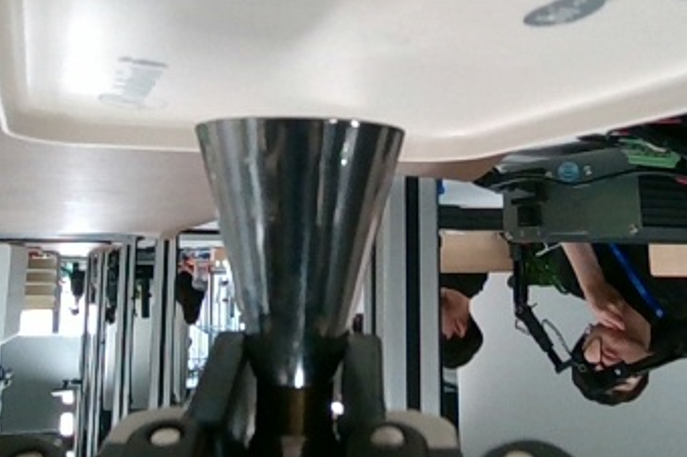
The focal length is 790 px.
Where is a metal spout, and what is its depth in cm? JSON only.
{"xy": [300, 185], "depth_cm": 13.6}
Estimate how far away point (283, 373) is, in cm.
13.9
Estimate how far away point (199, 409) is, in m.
0.128
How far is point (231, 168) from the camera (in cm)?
14.1
